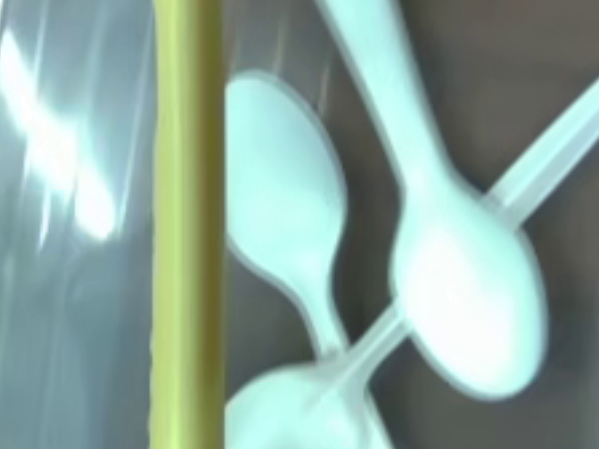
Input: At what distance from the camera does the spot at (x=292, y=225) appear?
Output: 9.5in
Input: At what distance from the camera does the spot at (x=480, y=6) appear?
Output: 9.3in
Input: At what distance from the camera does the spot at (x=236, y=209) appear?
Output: 9.6in
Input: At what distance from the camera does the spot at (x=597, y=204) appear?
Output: 8.9in
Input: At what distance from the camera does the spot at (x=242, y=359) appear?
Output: 9.8in
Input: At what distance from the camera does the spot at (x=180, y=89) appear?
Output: 3.7in
